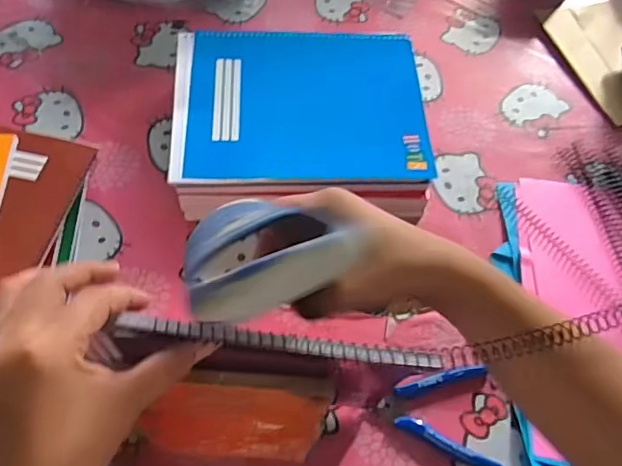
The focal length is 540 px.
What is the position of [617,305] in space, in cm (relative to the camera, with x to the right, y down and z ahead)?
(29.6, 7.0, 54.2)

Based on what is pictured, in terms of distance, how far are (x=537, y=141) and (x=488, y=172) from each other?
0.08 metres

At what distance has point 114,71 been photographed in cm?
63.8

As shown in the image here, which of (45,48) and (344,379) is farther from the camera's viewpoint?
(45,48)

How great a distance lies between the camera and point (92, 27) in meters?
0.67

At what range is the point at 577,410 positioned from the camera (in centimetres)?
31.8

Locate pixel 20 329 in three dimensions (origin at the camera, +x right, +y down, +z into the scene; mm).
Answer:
(-139, 46, 252)

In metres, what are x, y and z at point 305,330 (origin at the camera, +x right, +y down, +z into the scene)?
(-0.006, 0.091, 0.512)

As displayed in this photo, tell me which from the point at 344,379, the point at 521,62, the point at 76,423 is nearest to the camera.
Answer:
the point at 76,423

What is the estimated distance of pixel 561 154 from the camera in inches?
25.13

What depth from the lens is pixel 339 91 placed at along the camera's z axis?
581 millimetres

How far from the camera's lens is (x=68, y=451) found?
0.792ft

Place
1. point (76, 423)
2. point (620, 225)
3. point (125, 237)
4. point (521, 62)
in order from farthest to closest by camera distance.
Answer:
point (521, 62)
point (620, 225)
point (125, 237)
point (76, 423)

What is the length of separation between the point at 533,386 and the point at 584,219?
0.32 meters

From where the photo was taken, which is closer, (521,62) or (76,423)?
(76,423)

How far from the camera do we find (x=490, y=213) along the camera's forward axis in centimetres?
59.0

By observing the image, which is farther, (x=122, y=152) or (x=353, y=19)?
(x=353, y=19)

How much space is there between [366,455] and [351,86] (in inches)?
14.49

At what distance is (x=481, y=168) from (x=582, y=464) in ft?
1.19

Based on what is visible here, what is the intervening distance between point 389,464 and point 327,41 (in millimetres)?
441

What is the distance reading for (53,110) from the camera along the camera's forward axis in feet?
1.98

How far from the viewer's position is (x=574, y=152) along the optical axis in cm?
63.9

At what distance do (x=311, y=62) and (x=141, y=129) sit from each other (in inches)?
8.20
